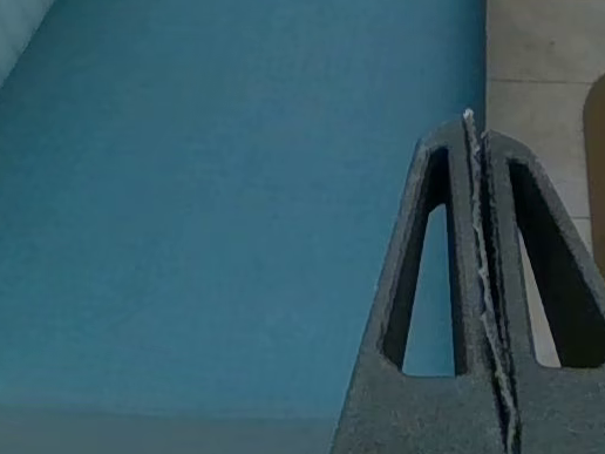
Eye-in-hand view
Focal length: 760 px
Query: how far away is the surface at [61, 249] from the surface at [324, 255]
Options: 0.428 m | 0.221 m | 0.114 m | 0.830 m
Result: 0.221 m
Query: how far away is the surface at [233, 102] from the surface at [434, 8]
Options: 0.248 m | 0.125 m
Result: 0.248 m
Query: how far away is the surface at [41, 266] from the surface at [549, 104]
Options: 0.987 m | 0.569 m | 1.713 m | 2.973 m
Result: 0.987 m
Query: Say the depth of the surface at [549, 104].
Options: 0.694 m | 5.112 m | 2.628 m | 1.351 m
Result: 1.351 m
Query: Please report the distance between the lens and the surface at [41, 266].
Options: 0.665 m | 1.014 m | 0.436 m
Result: 0.665 m
